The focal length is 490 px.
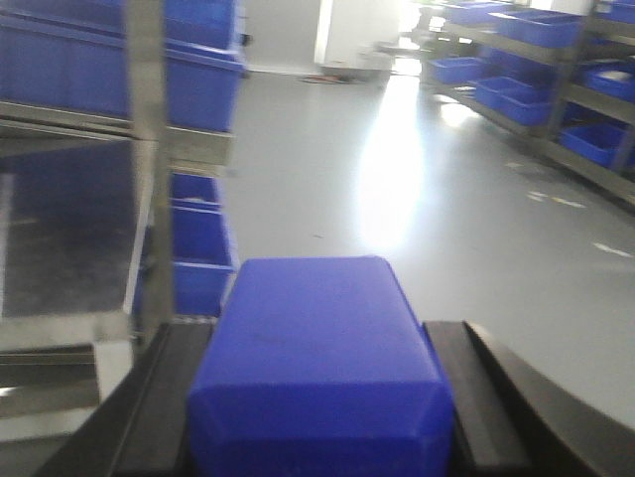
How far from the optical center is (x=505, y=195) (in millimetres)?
2993

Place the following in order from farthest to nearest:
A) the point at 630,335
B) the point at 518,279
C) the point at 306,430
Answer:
the point at 518,279, the point at 630,335, the point at 306,430

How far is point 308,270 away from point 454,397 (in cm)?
3.9

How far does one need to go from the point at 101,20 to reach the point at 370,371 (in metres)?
1.098

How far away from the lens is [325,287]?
99mm

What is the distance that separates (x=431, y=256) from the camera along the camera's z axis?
2.226 meters

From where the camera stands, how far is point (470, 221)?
2.616m

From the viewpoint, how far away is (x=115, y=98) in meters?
0.967

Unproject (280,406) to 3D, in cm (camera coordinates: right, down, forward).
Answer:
(-0.5, 2.7, 7.1)

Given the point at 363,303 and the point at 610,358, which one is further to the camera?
the point at 610,358

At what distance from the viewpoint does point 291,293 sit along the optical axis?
0.318 ft

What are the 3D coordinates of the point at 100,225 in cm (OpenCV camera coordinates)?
(-27.5, 0.5, 62.4)

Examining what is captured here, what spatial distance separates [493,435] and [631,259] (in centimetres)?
276.6

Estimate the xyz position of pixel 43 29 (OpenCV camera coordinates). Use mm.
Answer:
(-501, -351, 900)

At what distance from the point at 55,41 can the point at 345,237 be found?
155.5cm

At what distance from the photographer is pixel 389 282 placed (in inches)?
4.02

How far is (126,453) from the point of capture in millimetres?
72

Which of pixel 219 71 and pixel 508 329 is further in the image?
pixel 508 329

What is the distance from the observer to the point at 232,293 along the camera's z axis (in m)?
0.100

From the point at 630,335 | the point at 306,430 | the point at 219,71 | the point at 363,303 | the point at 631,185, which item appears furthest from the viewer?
the point at 631,185

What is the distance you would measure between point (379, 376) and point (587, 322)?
6.972 feet

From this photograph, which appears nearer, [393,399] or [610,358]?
[393,399]

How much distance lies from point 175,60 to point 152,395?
0.971 meters
